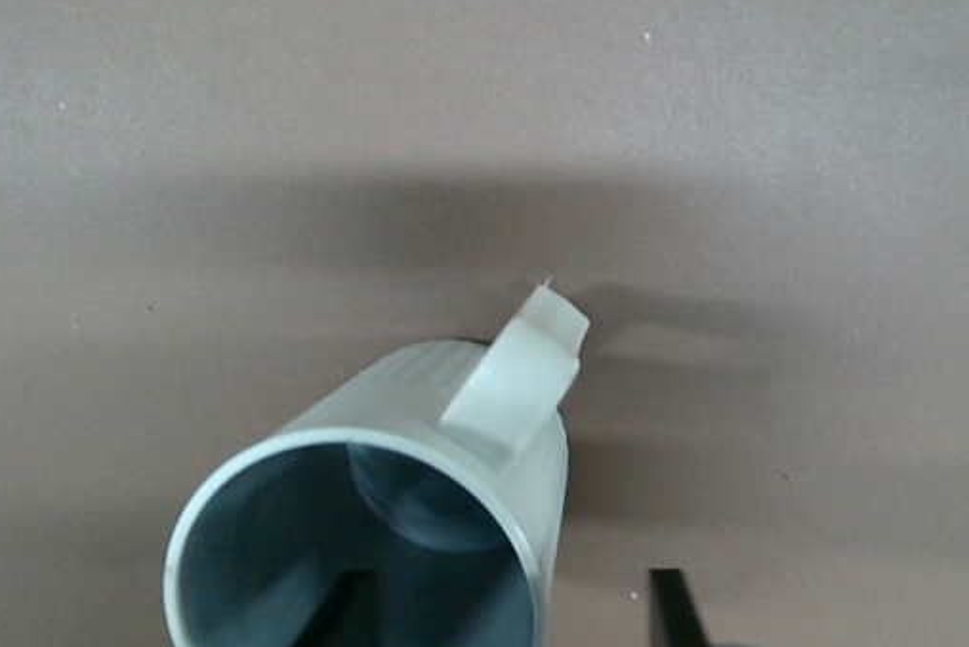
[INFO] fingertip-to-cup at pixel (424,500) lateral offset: 3.4 cm left
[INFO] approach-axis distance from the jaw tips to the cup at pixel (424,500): 8.2 cm
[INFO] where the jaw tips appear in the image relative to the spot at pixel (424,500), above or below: below
